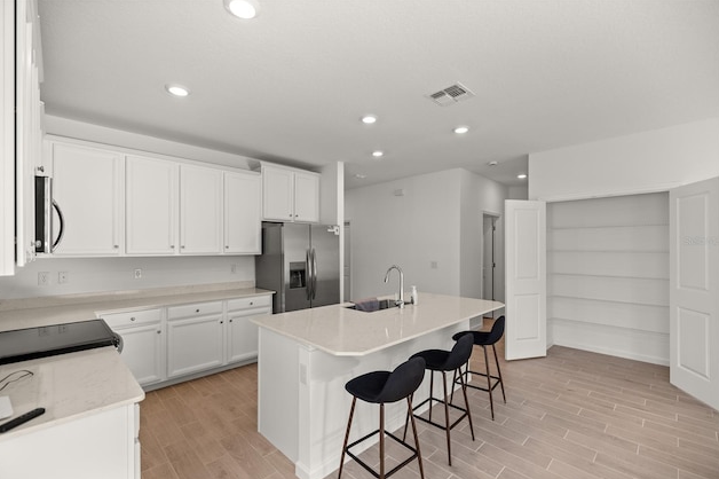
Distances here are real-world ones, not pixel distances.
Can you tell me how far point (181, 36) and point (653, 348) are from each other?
566 cm

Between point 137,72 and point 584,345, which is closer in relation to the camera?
point 137,72

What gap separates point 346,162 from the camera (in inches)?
196

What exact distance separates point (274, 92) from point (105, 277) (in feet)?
8.52

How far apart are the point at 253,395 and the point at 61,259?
88.4 inches

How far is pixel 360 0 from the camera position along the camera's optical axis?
1.74 m

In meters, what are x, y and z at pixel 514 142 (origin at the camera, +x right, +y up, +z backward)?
(1.82, 1.14, -4.12)

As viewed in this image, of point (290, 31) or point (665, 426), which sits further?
point (665, 426)

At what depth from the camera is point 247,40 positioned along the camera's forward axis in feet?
6.79

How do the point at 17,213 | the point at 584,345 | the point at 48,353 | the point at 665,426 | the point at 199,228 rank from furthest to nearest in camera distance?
the point at 584,345, the point at 199,228, the point at 665,426, the point at 48,353, the point at 17,213

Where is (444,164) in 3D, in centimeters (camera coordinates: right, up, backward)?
(126, 111, -521)

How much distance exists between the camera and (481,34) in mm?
2020

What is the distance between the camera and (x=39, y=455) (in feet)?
3.99

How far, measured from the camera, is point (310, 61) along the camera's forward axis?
2.31 metres

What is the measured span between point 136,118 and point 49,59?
40.7 inches

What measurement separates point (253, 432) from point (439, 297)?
2.13 m

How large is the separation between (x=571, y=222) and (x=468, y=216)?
1455mm

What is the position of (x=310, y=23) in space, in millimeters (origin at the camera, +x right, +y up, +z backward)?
(-268, 1185, -1926)

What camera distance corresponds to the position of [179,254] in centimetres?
378

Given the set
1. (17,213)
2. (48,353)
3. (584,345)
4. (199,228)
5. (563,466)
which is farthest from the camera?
(584,345)

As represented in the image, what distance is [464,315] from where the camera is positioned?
9.22 feet

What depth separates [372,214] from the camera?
683 cm

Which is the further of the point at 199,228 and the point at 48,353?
the point at 199,228
